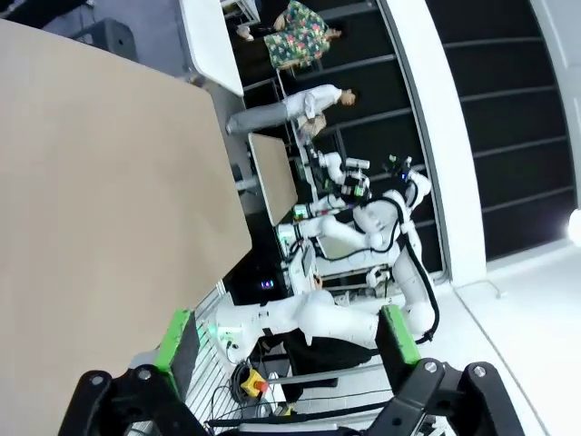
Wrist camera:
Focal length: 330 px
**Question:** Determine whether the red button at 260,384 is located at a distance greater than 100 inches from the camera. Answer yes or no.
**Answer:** No.

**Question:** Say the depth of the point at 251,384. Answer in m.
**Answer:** Around 1.073 metres.

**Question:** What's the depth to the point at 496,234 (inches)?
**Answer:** Around 168.7 inches.

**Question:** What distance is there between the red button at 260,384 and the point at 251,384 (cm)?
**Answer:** Around 3.0 centimetres.

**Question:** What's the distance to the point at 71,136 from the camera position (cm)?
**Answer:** Around 43.9 centimetres.

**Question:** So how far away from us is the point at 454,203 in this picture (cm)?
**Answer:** Around 429.5 centimetres.

